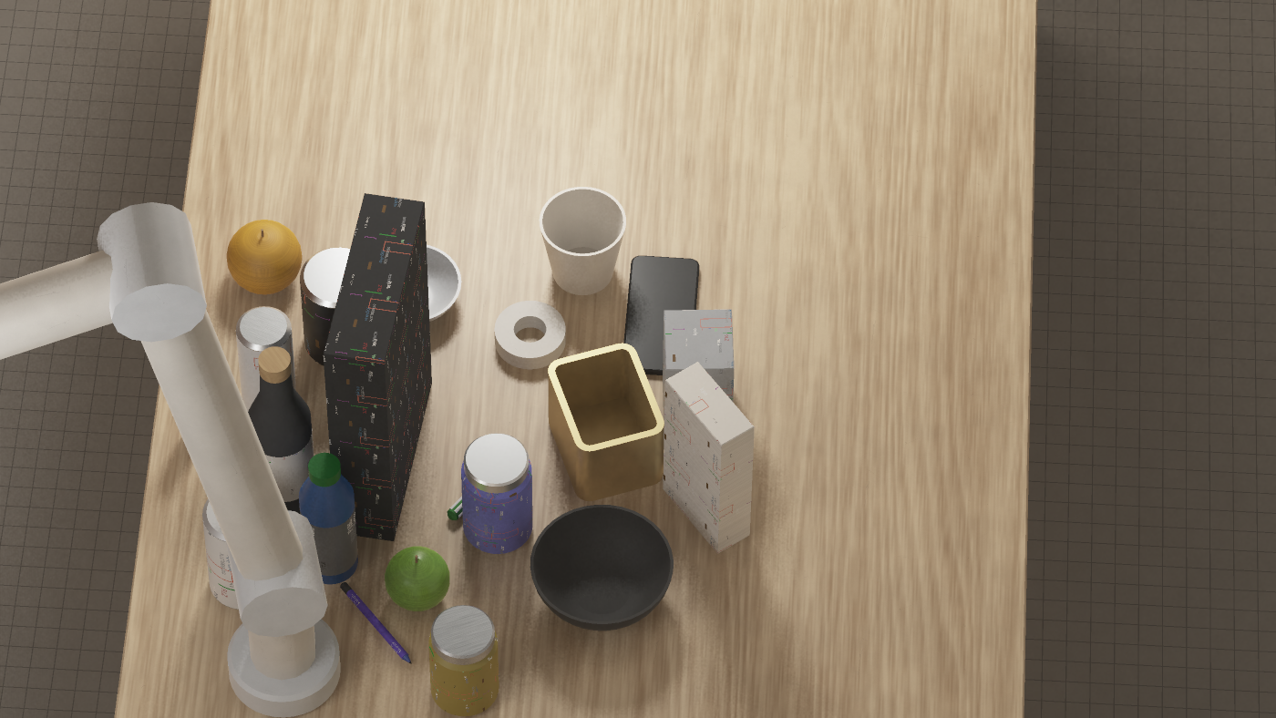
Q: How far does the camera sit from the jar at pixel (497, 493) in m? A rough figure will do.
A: 5.1 m
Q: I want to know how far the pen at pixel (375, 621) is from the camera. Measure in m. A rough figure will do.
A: 5.1 m
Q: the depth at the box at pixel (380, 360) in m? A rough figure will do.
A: 5.0 m
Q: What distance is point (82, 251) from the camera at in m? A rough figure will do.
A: 6.2 m
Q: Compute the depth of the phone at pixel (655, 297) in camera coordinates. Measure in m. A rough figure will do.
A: 5.4 m
